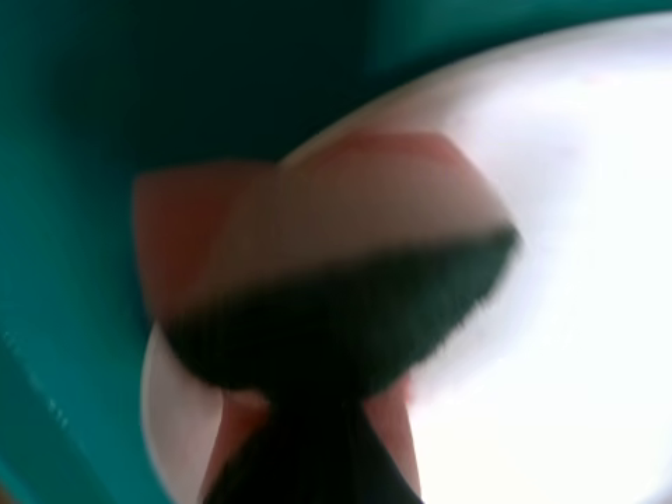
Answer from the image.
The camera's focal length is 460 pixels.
> Tell me how far into the scene pixel x=266, y=392 sits, measured from the camera.
8.5 cm
> camera to pixel x=105, y=178 distance pls
9.2 cm
> Distance of pixel x=641, y=74 from the lens?
8.1 cm
> Could you work out the distance between pixel x=151, y=84 and pixel x=105, y=178?
2.3 cm
> Find the depth of pixel x=151, y=84.
8.3 cm
> Compute the depth of pixel x=408, y=269 in camera coordinates.
8.6 cm
